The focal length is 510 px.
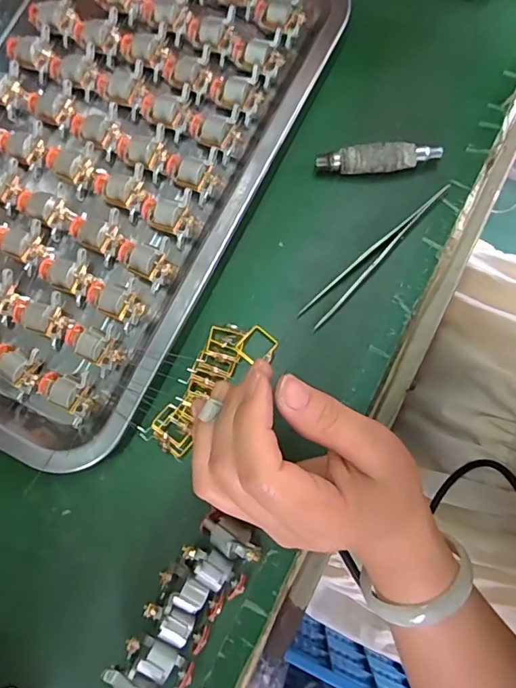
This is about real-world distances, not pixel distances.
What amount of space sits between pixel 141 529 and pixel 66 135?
0.806 feet

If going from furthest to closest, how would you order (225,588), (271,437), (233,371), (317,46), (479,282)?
1. (479,282)
2. (317,46)
3. (233,371)
4. (225,588)
5. (271,437)

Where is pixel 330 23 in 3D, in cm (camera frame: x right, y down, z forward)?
(4.5, -19.8, 31.2)

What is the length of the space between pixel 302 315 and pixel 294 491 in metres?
0.122

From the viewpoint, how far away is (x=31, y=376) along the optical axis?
0.938ft

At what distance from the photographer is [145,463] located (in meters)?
0.282

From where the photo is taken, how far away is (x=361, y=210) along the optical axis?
0.303 meters

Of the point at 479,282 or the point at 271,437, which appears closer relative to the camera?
the point at 271,437

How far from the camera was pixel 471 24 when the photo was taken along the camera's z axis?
12.63 inches

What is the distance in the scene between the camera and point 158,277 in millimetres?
292

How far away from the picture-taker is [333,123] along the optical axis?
0.320 meters

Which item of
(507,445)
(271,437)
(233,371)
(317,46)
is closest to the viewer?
(271,437)

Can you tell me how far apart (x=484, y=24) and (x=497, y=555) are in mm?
370

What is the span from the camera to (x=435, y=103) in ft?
1.024

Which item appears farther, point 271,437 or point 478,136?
point 478,136

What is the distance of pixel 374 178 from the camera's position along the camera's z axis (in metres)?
0.304

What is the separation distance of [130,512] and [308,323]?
14.4cm

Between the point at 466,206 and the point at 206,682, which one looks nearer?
the point at 206,682

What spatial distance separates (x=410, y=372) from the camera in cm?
32.0

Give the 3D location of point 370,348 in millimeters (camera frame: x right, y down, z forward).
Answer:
(63, 2, 283)

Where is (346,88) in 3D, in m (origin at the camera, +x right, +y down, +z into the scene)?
(0.057, -0.164, 0.323)

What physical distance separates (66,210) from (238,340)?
132mm

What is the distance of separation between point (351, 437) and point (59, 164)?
240 mm
